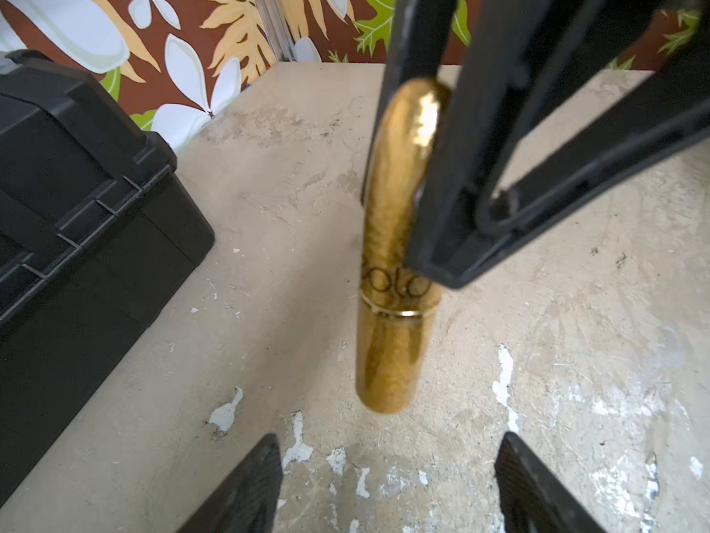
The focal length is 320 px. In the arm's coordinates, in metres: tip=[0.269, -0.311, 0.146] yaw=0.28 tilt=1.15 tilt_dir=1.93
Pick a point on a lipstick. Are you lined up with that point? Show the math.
Lipstick: at (392, 346)
Where the gripper would land, going straight down: (428, 500)
Offset right in the image ≈ 0.006 m (as if seen from straight overhead; perspective puts the point's pixel left of the landing spot)
Offset up in the image ≈ 0.013 m
Image right, in the arm's axes = (cos(yaw), sin(yaw)) = (cos(0.28), sin(0.28)) = (0.961, 0.276)
Image up, in the arm's axes = (-sin(yaw), cos(yaw)) = (-0.276, 0.961)
Move = offset right × image right + offset up × image up = 0.006 × (0.961, 0.276) + 0.013 × (-0.276, 0.961) = (0.002, 0.014) m
Goal = tip + move = (0.269, -0.311) + (0.002, 0.014) = (0.271, -0.297) m
Length of the move = √(0.002² + 0.014²) = 0.014 m
Lined up (within 0.02 m)? 0.014 < 0.02, so yes
